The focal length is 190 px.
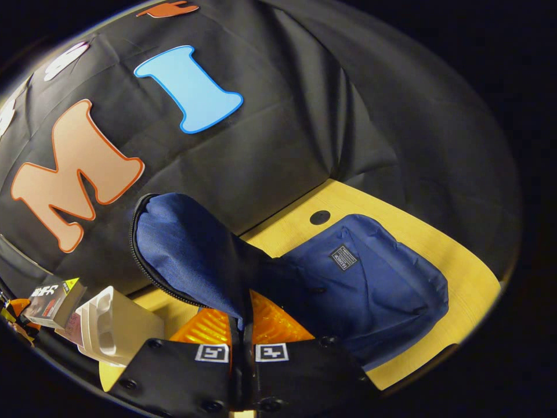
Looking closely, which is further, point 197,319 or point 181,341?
point 197,319

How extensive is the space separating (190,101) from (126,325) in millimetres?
562

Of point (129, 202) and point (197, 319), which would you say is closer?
point (197, 319)

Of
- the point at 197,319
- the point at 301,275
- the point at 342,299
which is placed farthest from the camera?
the point at 301,275

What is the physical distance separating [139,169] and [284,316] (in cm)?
38.3

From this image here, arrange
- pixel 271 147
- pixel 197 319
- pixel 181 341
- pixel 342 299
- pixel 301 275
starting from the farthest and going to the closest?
pixel 271 147, pixel 301 275, pixel 342 299, pixel 197 319, pixel 181 341

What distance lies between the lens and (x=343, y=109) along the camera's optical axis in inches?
17.03

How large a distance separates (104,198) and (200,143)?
0.254m

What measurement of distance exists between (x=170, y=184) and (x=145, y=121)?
0.557 ft

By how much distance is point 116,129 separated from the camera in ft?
0.759

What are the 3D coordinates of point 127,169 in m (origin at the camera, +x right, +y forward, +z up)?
(-0.300, 0.275, 0.097)

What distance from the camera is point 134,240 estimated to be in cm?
9.0

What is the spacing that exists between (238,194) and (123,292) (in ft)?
1.810

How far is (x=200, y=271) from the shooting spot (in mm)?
92

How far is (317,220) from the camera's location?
446 millimetres

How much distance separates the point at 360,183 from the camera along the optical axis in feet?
1.872

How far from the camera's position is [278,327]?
0.288ft

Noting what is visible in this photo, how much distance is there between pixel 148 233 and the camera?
9.1 centimetres

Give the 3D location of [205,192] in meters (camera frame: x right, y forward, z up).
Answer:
(-0.161, 0.383, 0.043)

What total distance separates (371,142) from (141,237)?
23.56 inches

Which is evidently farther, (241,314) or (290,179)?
(290,179)

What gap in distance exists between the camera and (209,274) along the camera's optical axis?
0.310ft

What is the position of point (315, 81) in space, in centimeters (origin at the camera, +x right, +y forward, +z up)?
(11.8, 37.0, 37.5)
